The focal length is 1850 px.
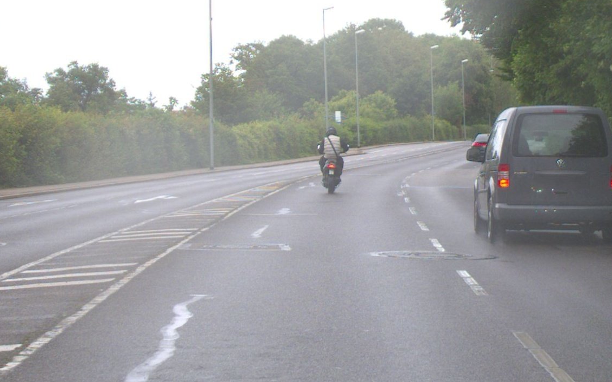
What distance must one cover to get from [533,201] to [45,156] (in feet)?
126

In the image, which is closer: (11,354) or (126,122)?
(11,354)

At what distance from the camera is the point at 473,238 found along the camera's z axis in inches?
919

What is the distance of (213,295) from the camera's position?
15255 millimetres

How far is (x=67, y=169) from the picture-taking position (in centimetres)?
6248

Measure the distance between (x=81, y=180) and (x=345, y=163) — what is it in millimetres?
13741

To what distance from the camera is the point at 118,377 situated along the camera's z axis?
10347mm

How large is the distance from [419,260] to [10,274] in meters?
4.40

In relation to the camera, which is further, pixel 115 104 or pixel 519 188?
pixel 115 104

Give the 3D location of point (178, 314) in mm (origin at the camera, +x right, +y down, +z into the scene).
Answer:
(-940, 906, 13734)

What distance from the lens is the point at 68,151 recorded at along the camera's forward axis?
61.6 m

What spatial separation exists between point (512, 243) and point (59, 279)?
717 centimetres

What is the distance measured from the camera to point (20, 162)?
188 ft

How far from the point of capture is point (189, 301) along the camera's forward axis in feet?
48.4

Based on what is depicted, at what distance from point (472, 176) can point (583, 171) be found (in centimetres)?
141

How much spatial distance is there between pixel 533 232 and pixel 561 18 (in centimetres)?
3051

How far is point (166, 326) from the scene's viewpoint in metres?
13.2

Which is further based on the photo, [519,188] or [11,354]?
[519,188]

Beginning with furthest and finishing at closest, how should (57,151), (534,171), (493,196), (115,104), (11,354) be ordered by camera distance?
1. (115,104)
2. (57,151)
3. (493,196)
4. (534,171)
5. (11,354)

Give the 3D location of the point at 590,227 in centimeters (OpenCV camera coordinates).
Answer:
(400, 51, 2604)

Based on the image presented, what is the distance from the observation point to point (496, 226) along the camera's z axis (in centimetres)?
2373

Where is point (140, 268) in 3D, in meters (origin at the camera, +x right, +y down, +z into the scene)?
(-1.60, 0.74, 17.92)

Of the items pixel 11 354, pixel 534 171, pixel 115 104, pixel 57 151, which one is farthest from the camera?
pixel 115 104
